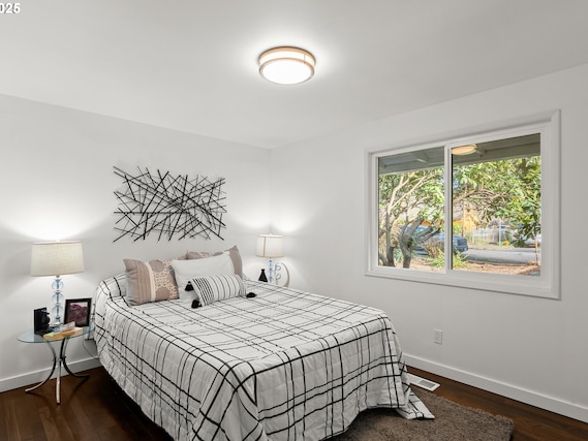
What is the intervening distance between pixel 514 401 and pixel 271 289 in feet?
7.25

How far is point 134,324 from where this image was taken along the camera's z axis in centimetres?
251

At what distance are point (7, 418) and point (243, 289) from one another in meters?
1.86

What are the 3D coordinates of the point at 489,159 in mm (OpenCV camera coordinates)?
(1658, -517, 2990)

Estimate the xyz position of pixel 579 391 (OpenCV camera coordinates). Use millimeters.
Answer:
(1964, 1181, 2408)

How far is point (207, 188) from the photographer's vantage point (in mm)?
4226

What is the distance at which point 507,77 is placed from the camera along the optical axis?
102 inches

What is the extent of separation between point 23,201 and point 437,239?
363cm

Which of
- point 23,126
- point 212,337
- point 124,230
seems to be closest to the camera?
point 212,337

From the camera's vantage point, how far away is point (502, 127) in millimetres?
2802

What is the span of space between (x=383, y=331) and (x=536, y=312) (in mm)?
1157

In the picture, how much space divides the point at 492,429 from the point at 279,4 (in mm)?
2845

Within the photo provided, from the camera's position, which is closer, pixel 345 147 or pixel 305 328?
pixel 305 328

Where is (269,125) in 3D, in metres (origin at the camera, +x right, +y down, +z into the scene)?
(-0.26, -1.02, 3.83)

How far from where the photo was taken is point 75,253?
296 cm

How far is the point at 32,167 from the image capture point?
309cm

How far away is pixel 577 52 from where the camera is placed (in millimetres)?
2241

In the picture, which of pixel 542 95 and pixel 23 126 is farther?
pixel 23 126

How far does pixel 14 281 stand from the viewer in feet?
9.82

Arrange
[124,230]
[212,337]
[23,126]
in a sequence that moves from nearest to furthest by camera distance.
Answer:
[212,337], [23,126], [124,230]

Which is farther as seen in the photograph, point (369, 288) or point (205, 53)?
point (369, 288)

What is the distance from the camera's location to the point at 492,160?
2970 mm

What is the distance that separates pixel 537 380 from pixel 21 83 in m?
4.45
